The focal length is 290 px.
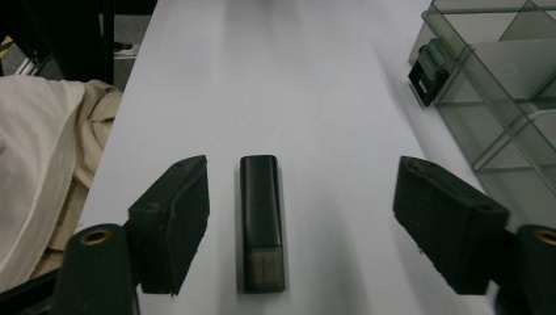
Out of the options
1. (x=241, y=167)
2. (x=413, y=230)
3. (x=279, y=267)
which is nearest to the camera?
(x=413, y=230)

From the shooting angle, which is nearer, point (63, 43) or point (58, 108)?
point (58, 108)

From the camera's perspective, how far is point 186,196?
73 millimetres

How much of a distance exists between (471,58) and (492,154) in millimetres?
48

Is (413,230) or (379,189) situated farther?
(379,189)

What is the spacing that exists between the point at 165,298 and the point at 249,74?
140 millimetres

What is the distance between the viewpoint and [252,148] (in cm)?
15.6

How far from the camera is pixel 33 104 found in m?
0.233

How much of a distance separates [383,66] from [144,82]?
0.163 meters

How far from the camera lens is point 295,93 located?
18.2cm

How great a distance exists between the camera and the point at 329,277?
0.117m

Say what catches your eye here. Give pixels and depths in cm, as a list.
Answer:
- small black stick [261,219]: 12.1 cm

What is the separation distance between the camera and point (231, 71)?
0.638 ft

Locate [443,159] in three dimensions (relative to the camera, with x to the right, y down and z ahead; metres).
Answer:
(0.090, 0.001, 0.153)

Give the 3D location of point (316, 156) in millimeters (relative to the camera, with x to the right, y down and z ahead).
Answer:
(21, 0, 153)

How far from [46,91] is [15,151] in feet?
0.242

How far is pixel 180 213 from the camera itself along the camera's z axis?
0.069 meters

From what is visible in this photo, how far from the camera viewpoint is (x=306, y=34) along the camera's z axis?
0.727 ft
